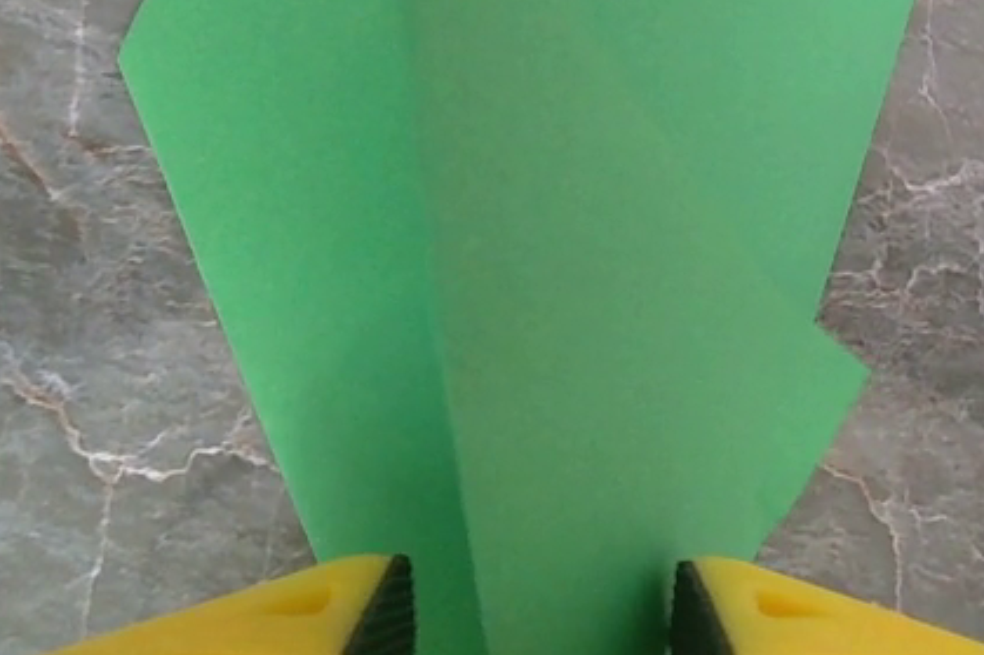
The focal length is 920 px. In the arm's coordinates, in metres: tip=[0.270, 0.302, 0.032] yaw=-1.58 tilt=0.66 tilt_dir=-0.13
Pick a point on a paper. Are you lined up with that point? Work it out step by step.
Paper: pixel (510, 50)
Where the gripper would land if lowered straight down: (536, 579)
Gap right in the picture ~ -0.004 m
Gap up in the picture ~ 0.065 m
Picture right, in the arm's axes = (cos(yaw), sin(yaw)) = (cos(-1.58), sin(-1.58)) = (-0.009, -1.000)
Picture up, in the arm's axes = (-sin(yaw), cos(yaw)) = (1.000, -0.009)
Move = gap right * picture right + gap up * picture up = -0.004 * (-0.009, -1.000) + 0.065 * (1.000, -0.009) = (0.065, 0.003) m
Target = tip + move = (0.270, 0.302) + (0.065, 0.003) = (0.335, 0.305) m
Length of the move = sqrt(0.065**2 + 0.003**2) = 0.065 m
Lined up (within 0.02 m)? 0.065 >= 0.02, so no
